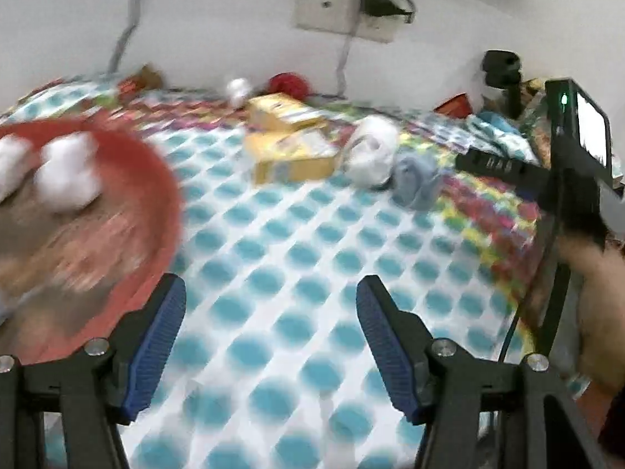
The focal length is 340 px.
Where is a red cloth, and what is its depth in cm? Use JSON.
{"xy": [289, 83], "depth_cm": 46.3}
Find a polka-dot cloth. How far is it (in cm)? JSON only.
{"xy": [270, 411], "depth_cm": 15.3}
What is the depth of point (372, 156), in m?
0.33
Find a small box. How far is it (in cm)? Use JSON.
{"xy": [282, 156], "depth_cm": 32.2}
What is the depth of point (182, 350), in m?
0.18
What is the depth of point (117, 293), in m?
0.20
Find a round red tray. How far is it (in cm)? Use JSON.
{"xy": [131, 166], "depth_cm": 30.3}
